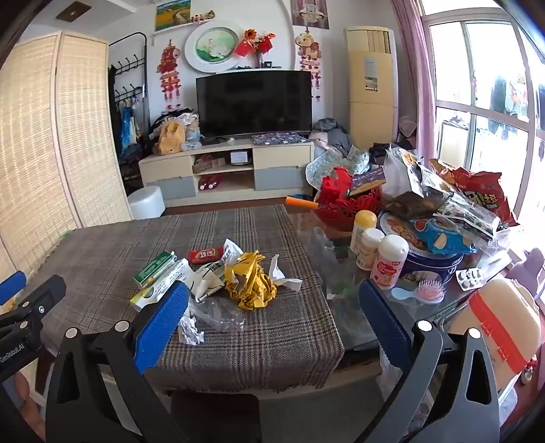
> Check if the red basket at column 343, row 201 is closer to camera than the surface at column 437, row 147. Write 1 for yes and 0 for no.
1
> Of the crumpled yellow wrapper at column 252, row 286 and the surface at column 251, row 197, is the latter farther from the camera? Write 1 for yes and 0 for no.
1
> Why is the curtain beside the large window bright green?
The curtain beside the window is not green; it is a pinkish-purple colour.
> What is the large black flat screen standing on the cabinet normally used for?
It is a television, which is normally used for watching programmes and films.
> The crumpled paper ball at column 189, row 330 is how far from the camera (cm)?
27.0
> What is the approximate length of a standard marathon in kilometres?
About 42.2 kilometres
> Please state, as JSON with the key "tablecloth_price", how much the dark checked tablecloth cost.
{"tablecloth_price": "cannot be determined from the photo"}
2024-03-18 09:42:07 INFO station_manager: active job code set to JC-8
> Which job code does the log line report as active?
JC-8
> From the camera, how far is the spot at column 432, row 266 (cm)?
33.1
